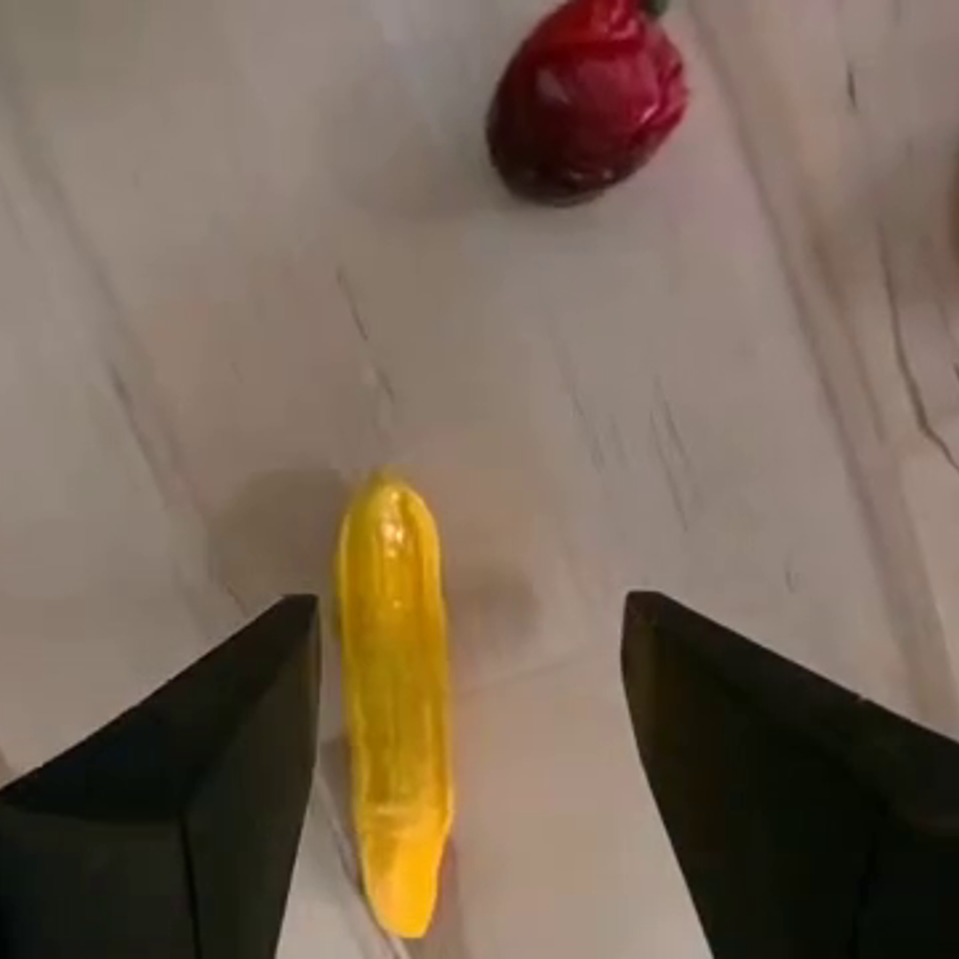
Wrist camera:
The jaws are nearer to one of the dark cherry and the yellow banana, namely the yellow banana.
